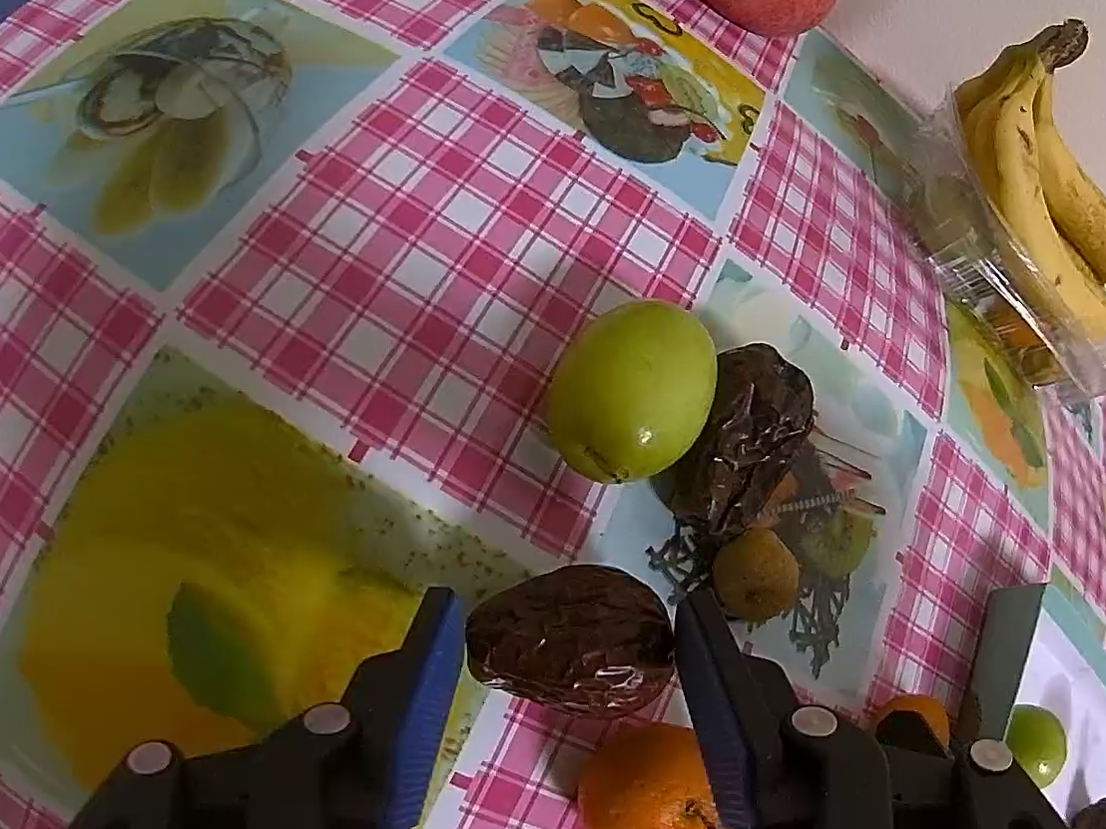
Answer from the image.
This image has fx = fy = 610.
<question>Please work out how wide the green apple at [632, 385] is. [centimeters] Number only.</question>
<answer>3.7</answer>
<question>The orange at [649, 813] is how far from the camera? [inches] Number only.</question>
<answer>4.6</answer>
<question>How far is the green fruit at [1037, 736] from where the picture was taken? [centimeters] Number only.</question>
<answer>17.4</answer>
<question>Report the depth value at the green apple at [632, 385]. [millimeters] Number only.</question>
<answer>136</answer>
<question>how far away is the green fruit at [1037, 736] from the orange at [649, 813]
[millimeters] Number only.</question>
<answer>190</answer>
